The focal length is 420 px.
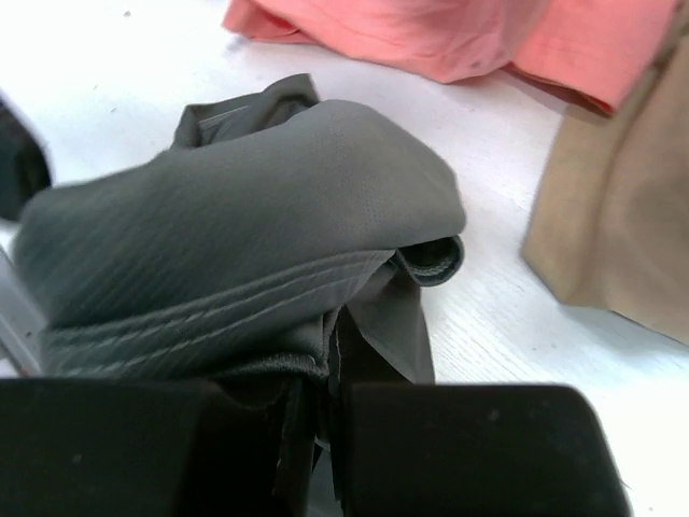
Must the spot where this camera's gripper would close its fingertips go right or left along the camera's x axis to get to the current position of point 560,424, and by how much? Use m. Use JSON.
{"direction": "right", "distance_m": 0.023}

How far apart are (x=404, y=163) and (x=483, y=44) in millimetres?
201

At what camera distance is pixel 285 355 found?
3.16 inches

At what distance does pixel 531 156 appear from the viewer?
26.9 centimetres

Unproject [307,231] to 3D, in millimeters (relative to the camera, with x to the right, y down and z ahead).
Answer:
(-8, -7, 89)

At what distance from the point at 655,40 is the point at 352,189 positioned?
0.827ft

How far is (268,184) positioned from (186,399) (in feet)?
0.19

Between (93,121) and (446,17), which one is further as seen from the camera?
(93,121)

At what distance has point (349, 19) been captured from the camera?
317mm

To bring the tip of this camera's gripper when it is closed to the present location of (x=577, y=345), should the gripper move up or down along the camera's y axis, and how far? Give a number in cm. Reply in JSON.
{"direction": "down", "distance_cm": 2.8}

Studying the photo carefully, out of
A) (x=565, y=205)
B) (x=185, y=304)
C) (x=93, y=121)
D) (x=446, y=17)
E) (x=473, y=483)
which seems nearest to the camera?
(x=473, y=483)

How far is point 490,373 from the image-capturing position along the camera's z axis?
0.23 metres

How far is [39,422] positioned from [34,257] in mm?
52

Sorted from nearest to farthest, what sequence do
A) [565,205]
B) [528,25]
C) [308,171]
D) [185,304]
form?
1. [185,304]
2. [308,171]
3. [528,25]
4. [565,205]

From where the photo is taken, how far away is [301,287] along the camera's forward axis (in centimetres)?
8.4

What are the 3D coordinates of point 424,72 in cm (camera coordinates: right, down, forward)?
(5.7, -13.6, 29.8)

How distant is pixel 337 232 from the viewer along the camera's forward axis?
3.69 inches

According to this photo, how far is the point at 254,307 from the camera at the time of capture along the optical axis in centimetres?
7.8

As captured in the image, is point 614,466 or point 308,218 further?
point 308,218

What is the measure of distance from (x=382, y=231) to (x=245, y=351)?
45 millimetres

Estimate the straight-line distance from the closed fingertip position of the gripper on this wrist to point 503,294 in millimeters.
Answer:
138

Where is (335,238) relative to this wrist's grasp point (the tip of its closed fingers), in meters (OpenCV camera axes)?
(0.004, -0.022, -0.057)

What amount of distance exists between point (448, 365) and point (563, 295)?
0.08m

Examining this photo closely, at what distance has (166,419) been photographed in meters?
0.04

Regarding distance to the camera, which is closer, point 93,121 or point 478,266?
point 478,266

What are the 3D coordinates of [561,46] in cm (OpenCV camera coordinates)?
(13.5, -13.6, 26.0)

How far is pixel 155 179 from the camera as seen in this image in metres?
0.08
